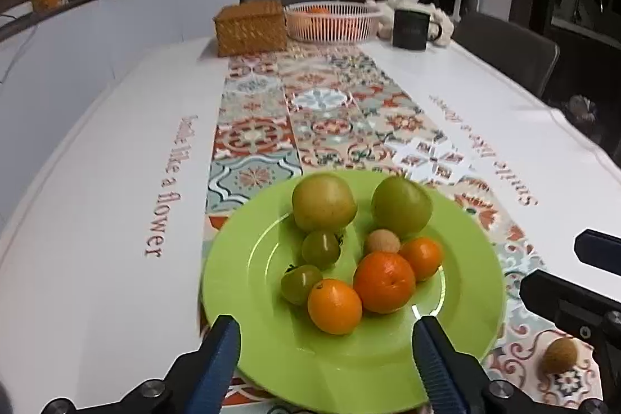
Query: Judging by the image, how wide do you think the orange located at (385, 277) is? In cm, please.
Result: roughly 4 cm
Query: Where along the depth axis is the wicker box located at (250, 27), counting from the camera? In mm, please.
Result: roughly 645 mm
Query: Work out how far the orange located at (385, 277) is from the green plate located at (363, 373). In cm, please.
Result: roughly 6 cm
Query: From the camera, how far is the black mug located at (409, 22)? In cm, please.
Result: roughly 68 cm
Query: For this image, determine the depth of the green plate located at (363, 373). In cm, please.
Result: roughly 19 cm
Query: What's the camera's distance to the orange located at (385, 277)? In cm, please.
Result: roughly 21 cm
